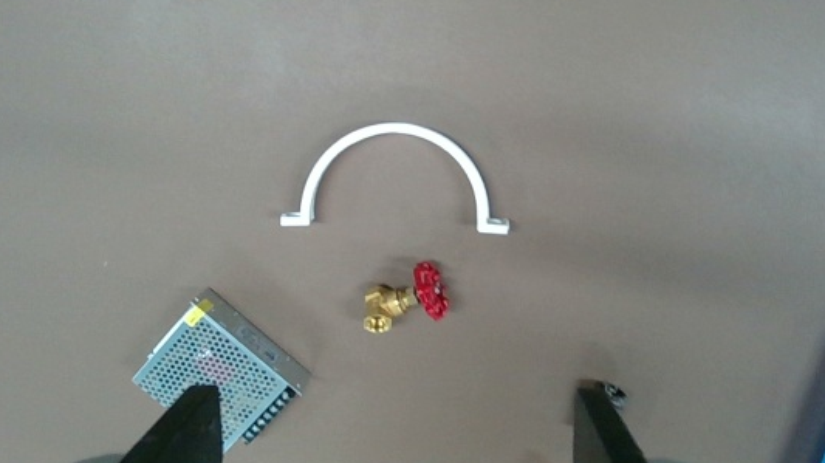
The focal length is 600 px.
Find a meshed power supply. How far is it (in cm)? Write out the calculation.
Position in the image: (222, 364)
Edge pixels: (168, 332), (273, 419)
Size in the image = √((273 − 168)² + (419 − 332)²) = 136 px
Actual size ≈ 12.7 cm
Distance = focal length × actual size / size in the image = 600 × 12.7 / 136 = 56.0 cm
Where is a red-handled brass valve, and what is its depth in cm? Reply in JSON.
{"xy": [407, 301], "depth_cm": 52.7}
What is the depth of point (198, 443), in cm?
13.8
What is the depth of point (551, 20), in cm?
50.7
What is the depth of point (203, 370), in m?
0.54
